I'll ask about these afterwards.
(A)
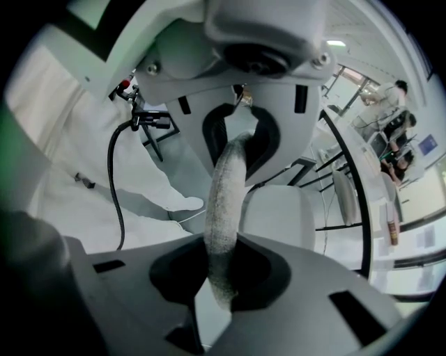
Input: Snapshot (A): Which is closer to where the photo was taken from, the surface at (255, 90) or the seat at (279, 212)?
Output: The surface at (255, 90).
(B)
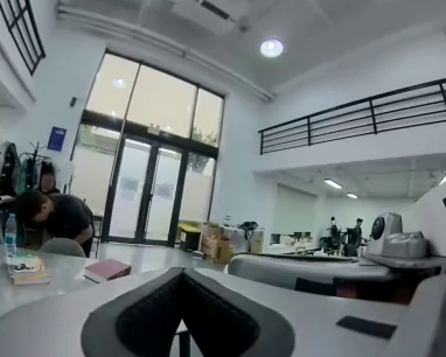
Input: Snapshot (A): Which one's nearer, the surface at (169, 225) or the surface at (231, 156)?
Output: The surface at (231, 156).
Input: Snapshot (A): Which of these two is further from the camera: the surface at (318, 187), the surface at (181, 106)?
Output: The surface at (318, 187).
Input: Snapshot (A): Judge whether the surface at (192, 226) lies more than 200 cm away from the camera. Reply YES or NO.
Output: NO.
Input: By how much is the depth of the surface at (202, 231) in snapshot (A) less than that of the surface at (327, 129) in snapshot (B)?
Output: 325.5 cm.
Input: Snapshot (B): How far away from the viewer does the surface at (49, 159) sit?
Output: 215.7 cm.
